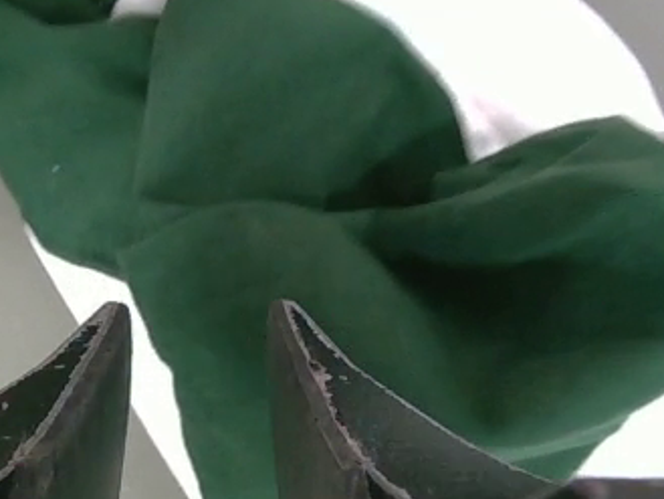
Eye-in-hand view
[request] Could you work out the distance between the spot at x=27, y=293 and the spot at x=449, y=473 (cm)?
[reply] 17.7
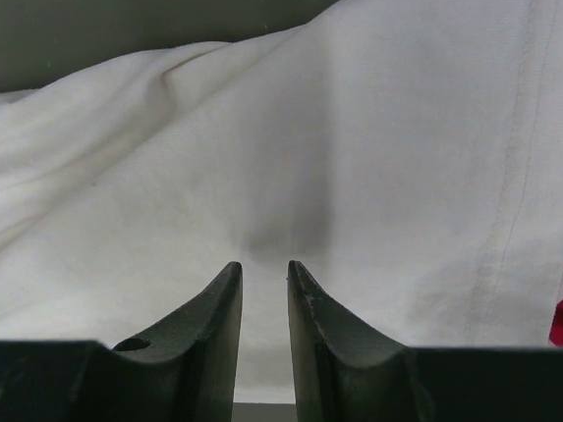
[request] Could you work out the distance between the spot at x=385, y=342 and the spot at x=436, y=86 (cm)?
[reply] 9.3
